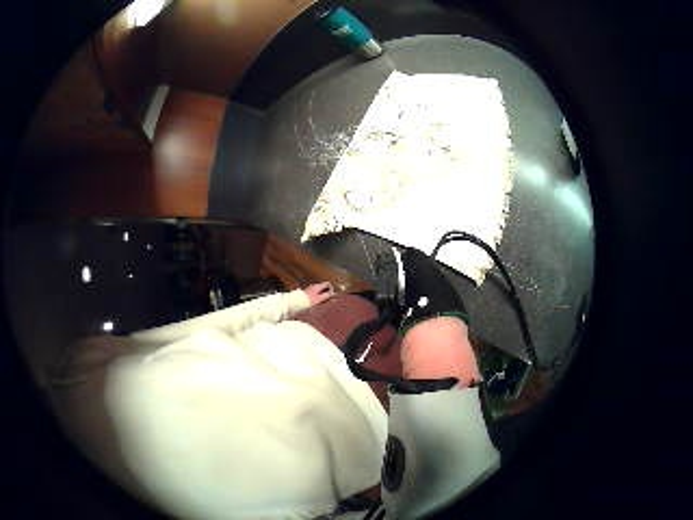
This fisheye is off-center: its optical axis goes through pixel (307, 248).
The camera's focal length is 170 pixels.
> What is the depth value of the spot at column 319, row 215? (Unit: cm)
~35.8 cm
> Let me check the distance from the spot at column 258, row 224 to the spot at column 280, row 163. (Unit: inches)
~10.4 in
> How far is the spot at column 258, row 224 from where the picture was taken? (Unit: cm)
~68.8 cm
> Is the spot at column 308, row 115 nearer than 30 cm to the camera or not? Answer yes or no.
no
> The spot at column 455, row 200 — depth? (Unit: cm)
~18.0 cm
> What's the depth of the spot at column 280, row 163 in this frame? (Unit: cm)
~56.3 cm
